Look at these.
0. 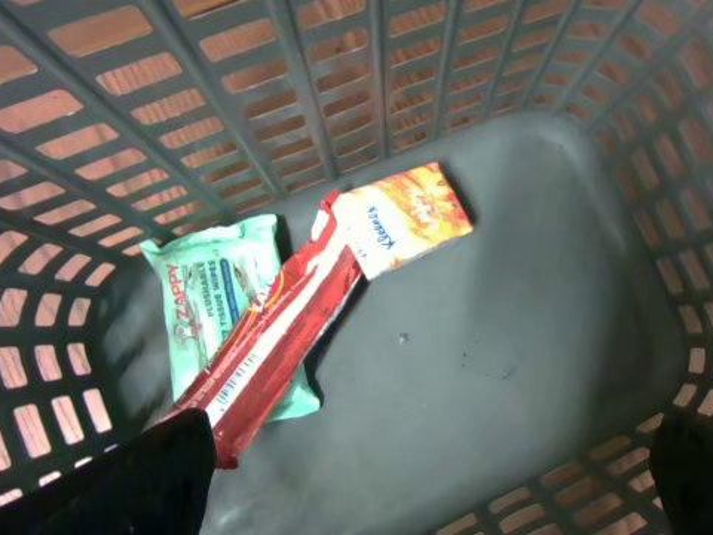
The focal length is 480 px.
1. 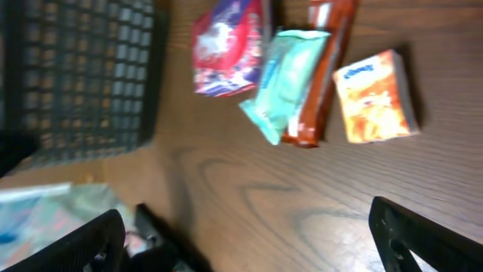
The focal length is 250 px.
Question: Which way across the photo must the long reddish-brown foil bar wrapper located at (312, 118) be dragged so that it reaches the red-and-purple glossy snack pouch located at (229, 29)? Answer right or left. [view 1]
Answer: left

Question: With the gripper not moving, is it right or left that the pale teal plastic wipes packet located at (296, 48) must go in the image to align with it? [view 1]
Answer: left

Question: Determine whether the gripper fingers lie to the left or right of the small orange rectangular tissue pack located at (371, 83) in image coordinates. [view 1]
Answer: left

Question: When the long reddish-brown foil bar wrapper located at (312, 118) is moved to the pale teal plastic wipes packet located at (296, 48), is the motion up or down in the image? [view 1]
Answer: up

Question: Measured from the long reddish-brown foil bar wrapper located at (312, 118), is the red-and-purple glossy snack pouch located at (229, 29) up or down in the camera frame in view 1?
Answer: up

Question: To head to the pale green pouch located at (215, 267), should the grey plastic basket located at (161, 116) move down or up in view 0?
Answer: down

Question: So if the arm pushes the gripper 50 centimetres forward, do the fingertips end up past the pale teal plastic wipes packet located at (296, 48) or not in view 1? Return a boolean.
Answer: true

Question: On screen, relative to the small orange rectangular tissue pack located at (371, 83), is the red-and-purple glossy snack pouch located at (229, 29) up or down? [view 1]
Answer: up

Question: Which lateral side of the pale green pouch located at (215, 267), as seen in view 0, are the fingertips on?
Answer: right

